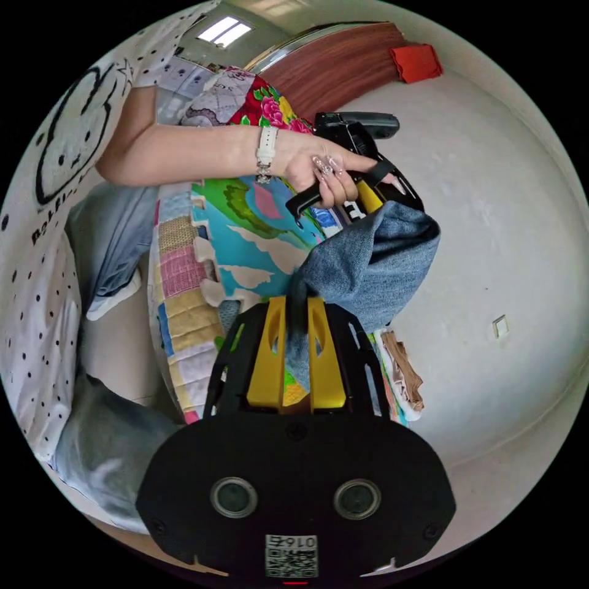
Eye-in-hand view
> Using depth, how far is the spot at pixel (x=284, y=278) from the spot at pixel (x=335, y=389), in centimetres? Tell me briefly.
Close to 26.0 cm.
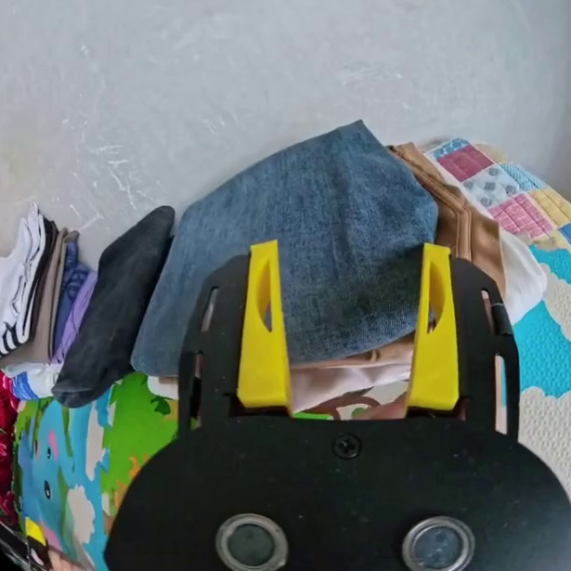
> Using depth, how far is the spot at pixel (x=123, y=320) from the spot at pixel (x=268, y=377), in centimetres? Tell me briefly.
Close to 36.3 cm.
